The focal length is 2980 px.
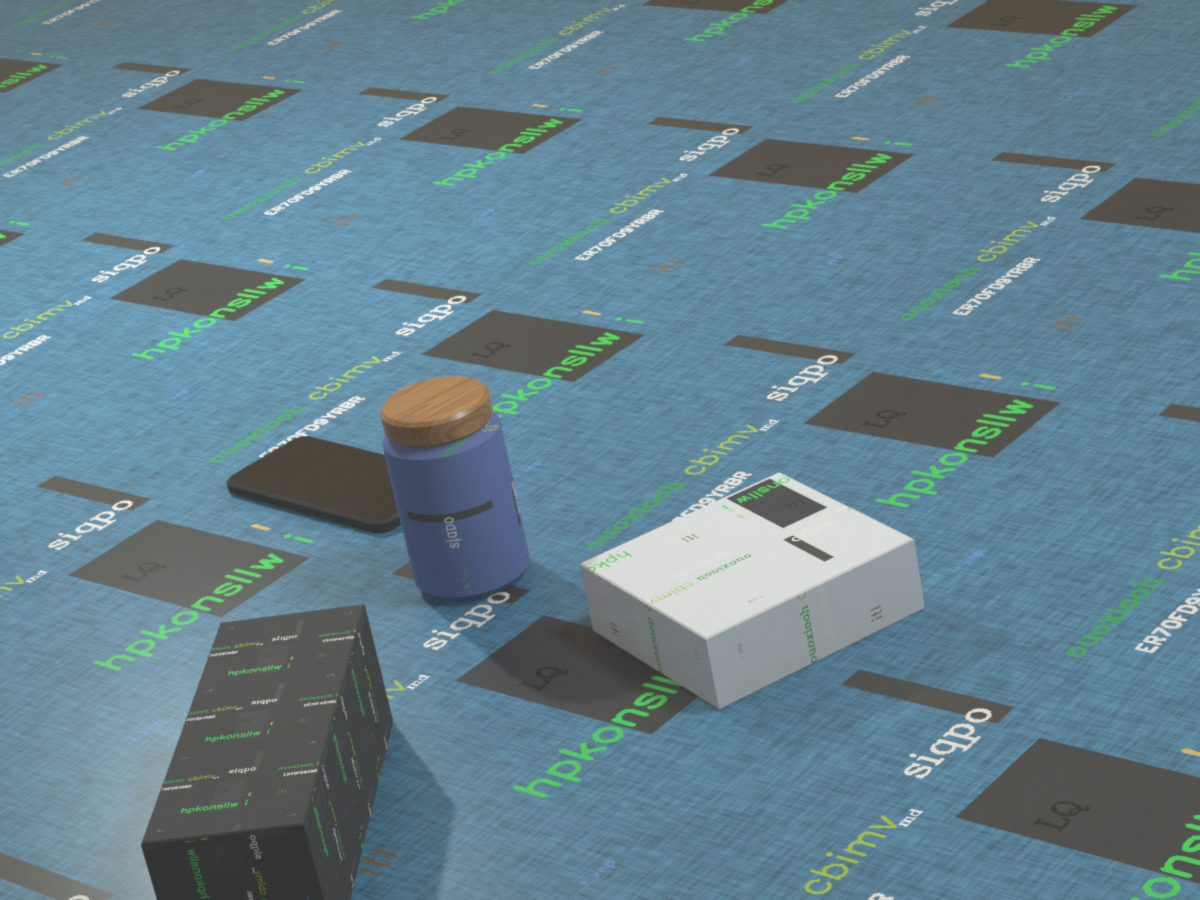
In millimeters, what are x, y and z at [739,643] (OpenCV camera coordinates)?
(69, 95, 1467)

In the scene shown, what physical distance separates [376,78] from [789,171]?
0.50 m

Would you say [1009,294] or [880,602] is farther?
[1009,294]

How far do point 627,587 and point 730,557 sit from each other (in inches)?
2.19

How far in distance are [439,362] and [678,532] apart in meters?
0.41

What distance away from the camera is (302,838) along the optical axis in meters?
1.32

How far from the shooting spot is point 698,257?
2010 mm

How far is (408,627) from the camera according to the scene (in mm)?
1610

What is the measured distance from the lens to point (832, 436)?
172.6 centimetres

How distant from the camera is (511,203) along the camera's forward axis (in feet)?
7.11

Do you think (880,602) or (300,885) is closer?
(300,885)

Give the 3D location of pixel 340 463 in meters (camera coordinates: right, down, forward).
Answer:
(-0.156, 0.008, 1.796)

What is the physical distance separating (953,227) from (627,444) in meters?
0.34

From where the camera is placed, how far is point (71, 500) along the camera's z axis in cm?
183.9

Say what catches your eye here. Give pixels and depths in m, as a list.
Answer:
- jar (454, 488): 1.589 m

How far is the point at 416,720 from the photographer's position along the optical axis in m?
1.52

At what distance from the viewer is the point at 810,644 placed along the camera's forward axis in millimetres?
1492

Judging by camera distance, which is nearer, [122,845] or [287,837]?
[287,837]
